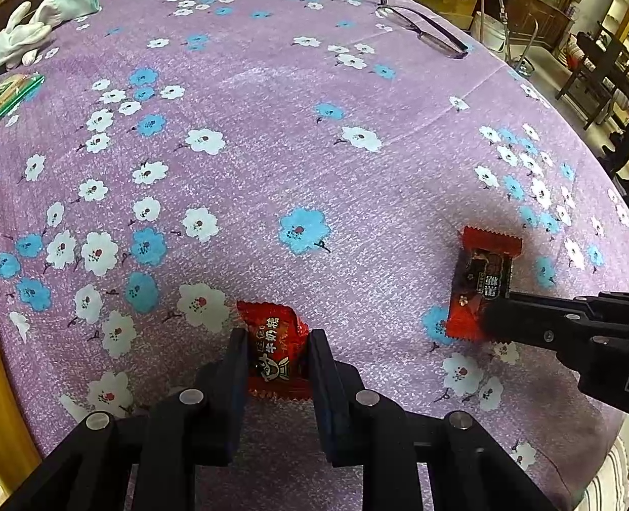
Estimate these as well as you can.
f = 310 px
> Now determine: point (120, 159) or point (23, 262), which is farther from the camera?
Point (120, 159), I'd say.
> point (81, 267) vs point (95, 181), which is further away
My answer is point (95, 181).
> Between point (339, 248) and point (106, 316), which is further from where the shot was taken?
It's point (339, 248).
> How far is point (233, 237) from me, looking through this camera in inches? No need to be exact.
Close to 6 in.
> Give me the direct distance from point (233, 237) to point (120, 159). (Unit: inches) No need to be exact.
About 4 in.
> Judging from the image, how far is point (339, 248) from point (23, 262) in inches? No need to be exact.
roughly 7 in
